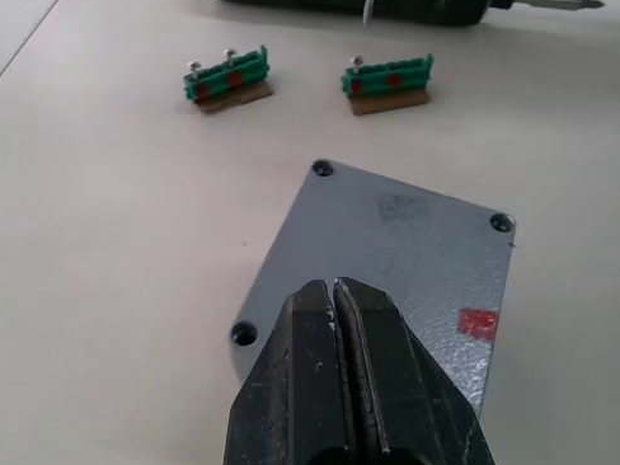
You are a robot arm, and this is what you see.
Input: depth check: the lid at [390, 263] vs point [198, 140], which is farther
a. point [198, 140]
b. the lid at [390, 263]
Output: a. point [198, 140]
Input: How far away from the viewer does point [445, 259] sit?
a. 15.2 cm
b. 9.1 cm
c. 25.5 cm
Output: a. 15.2 cm
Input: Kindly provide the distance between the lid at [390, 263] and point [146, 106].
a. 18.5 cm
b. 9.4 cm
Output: a. 18.5 cm
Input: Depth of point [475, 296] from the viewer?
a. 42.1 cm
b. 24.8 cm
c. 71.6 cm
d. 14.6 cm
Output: d. 14.6 cm
